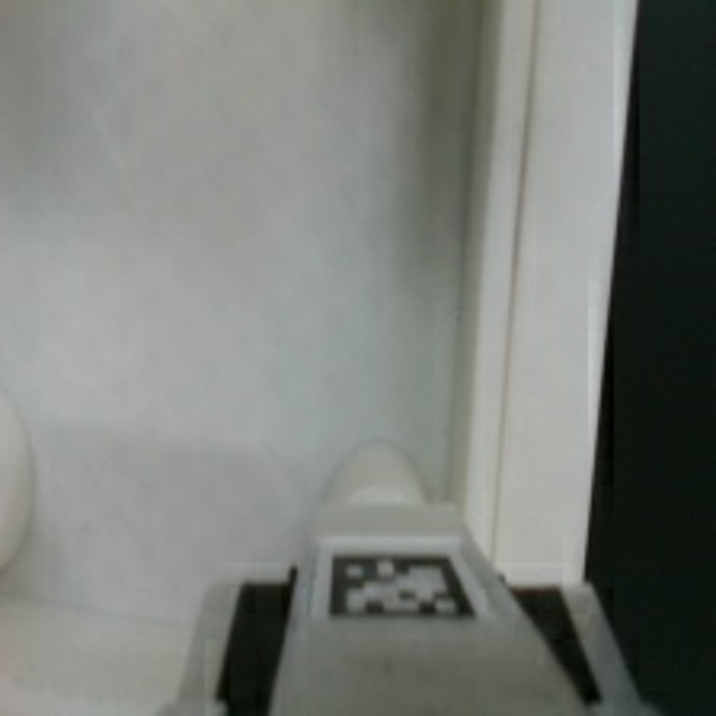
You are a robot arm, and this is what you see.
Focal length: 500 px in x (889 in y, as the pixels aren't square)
**Question:** How far away does pixel (68, 369) sit from the point where this was shot in mm? Roughly is fine. Number only.
**Answer:** 144

**Question:** In this picture, how far from the camera is pixel (420, 439) in mm? Roughly is fine. Number only.
**Answer:** 143

**Question:** How far is pixel (573, 580) from me, looking through this camera in mm? Roughly is fine. Number only.
**Answer:** 117

**Question:** Estimate depth: pixel (493, 487). Answer in mm. Roughly is fine. Number only.
**Answer:** 117

**Question:** Pixel (493, 487) from pixel (68, 644), distance in mm? Roughly is fine. Number only.
**Answer:** 117

**Question:** Report the depth value at pixel (171, 334). Answer in mm. Roughly is fine. Number only.
**Answer:** 143

